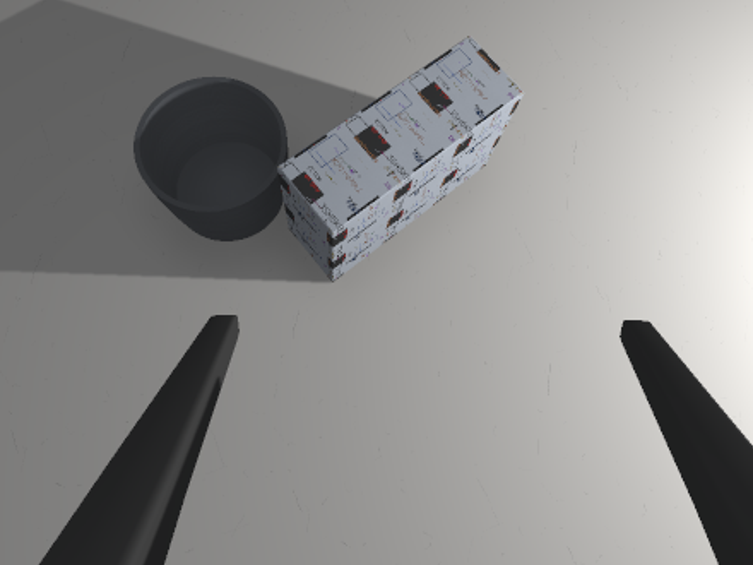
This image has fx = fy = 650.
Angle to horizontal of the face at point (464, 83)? ~0°
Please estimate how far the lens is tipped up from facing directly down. ~14°
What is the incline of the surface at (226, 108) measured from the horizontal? ~86°
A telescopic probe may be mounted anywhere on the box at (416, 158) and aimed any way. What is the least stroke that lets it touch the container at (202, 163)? ~0.7 centimeters
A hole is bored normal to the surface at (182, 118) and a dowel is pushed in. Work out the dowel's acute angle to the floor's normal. ~86°
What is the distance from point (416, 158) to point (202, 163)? ~19.6 centimeters
